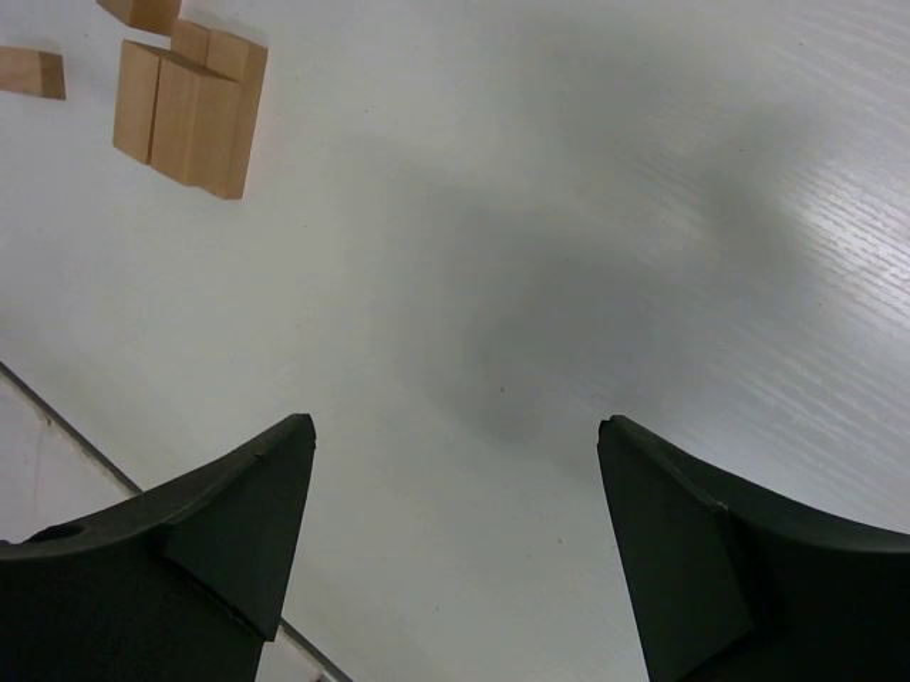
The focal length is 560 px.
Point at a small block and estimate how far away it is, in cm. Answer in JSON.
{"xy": [196, 100], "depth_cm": 24.3}
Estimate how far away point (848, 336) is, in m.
0.192
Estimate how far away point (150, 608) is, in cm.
7.1
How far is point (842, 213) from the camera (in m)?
0.184
